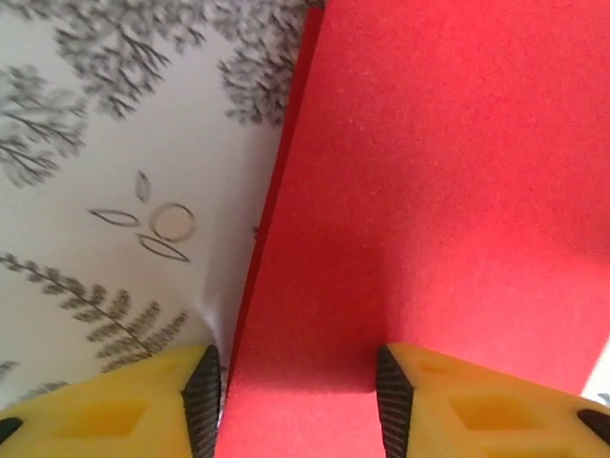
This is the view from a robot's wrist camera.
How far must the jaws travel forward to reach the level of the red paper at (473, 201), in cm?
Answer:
1.2 centimeters
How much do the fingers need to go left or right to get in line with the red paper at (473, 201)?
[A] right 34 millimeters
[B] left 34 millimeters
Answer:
A
